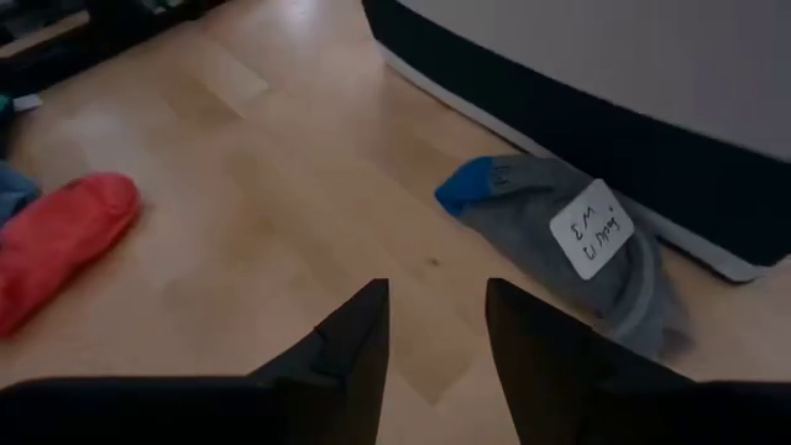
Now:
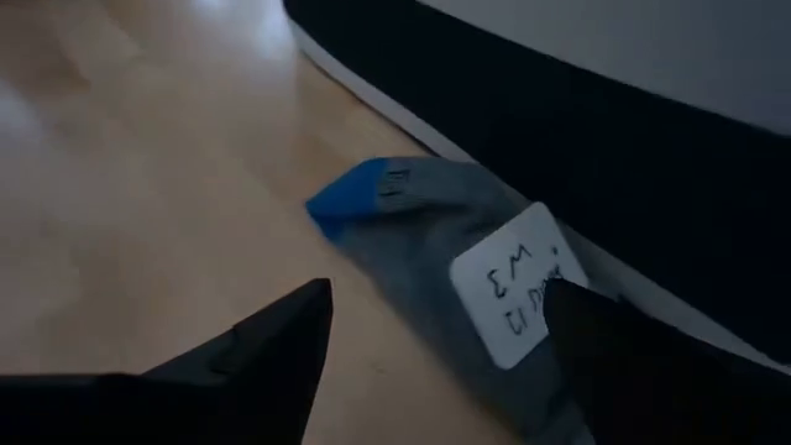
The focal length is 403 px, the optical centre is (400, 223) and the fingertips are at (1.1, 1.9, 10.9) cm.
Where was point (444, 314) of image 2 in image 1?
[541, 254]
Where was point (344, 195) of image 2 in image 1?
[464, 185]
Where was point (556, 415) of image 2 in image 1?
[619, 301]
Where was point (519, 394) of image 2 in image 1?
[595, 293]
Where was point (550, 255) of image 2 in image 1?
[608, 211]
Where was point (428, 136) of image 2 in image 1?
[510, 134]
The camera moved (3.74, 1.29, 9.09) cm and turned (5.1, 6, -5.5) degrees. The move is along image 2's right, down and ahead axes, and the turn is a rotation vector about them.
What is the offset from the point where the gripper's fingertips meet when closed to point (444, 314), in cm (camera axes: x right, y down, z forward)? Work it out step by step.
In image 1: (541, 254)
Lens distortion: small
Corrected for the turn = (541, 254) rotated by (-5.1, -6, 5.5) degrees = (491, 300)
Shift in x = 491 - 444 = 47 px
Pixels from centre = 491 - 400 = 91 px
Depth = (focal length × move right - pixels from centre × move ahead) / shift = (403 × 3.74 - 91 × 9.09) / 47 = (1507.22 - 827.19) / 47 = 680.03 / 47 = 14.5 cm
Right of the camera = (x - centre x) × depth / focal length = (444 - 400) × 14.5 / 403 = 1.6 cm
Down from the camera = (y - centre y) × depth / focal length = (314 - 223) × 14.5 / 403 = 3.3 cm
From the fingertips = (right, down, depth) - fingertips = (1.6, 3.3, 14.5) - (1.1, 1.9, 10.9) = (0.5, 1.4, 3.6) cm
If I closed now, would that point be between the fingertips? no
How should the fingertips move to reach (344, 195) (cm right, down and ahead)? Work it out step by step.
In image 1: (464, 185)
Lens distortion: small
Corrected for the turn = (464, 185) rotated by (-5.1, -6, 5.5) degrees = (423, 225)
Shift in x = 423 - 344 = 79 px
Pixels from centre = 423 - 400 = 23 px
Depth = (focal length × move right - pixels from centre × move ahead) / shift = (403 × 3.74 - 23 × 9.09) / 79 = (1507.22 - 209.07) / 79 = 1298.15 / 79 = 16.4 cm
Right of the camera = (x - centre x) × depth / focal length = (344 - 400) × 16.4 / 403 = -2.3 cm
Down from the camera = (y - centre y) × depth / focal length = (195 - 223) × 16.4 / 403 = -1.1 cm
From the fingertips = (right, down, depth) - fingertips = (-2.3, -1.1, 16.4) - (1.1, 1.9, 10.9) = (-3.4, -3.0, 5.5) cm
If I closed now, would that point be between the fingertips? no
